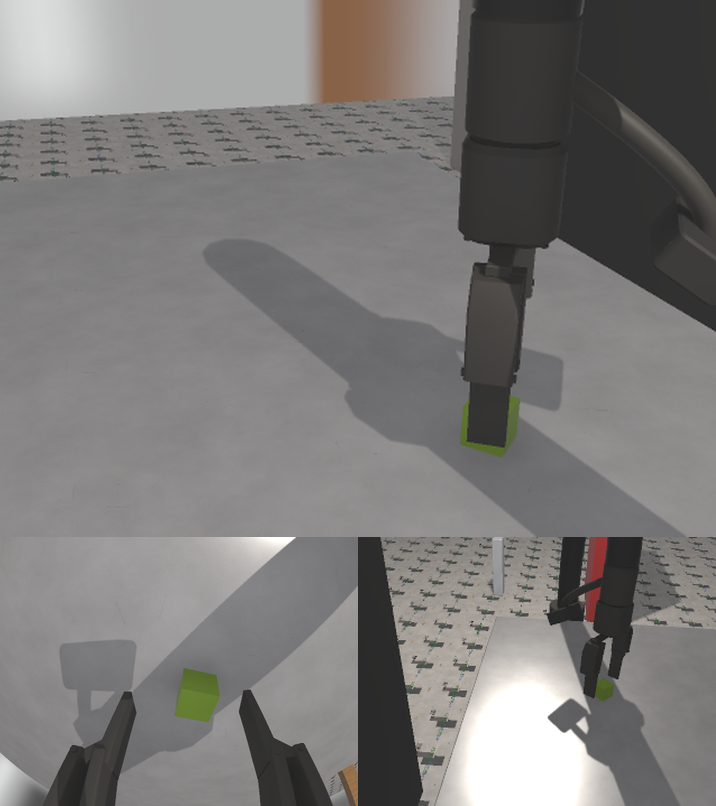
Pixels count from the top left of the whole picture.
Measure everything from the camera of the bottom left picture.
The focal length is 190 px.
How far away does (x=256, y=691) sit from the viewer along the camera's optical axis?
0.498ft

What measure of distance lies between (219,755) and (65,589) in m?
0.234

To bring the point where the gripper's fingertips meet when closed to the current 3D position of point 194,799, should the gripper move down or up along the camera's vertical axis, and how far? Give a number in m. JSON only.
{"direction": "down", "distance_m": 0.226}

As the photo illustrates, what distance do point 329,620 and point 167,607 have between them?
5.08 inches

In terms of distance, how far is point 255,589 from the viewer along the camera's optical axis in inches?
4.27

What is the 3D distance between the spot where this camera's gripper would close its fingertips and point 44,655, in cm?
14.5

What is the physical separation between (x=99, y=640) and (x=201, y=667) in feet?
0.274

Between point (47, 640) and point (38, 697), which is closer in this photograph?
point (47, 640)

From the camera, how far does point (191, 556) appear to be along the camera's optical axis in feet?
0.333

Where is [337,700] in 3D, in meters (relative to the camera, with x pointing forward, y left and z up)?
(0.152, -0.177, -0.032)

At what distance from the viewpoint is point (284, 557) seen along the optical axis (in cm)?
9.4

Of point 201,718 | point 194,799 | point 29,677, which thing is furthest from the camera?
point 194,799

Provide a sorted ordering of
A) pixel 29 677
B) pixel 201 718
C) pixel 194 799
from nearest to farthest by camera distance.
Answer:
pixel 201 718 < pixel 29 677 < pixel 194 799

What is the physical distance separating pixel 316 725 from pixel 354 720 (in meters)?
0.080

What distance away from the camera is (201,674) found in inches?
5.62

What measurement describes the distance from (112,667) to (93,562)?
86mm

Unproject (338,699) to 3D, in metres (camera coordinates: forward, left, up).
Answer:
(0.151, -0.179, -0.032)

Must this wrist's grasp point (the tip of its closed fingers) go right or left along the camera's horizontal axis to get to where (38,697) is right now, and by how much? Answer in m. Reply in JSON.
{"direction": "left", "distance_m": 0.180}

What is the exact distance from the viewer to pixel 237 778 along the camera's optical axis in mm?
240

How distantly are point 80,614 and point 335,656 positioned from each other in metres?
0.221

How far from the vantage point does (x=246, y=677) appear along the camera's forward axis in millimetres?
145

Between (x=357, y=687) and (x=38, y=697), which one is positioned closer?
(x=357, y=687)

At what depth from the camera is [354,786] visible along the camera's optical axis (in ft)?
2.339

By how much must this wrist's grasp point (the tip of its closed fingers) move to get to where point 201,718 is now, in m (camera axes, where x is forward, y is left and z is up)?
(0.004, -0.011, -0.012)

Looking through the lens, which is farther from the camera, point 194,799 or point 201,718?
point 194,799

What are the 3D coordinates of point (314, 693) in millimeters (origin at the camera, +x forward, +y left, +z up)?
(148, -134, -21)

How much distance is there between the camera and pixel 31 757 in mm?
301
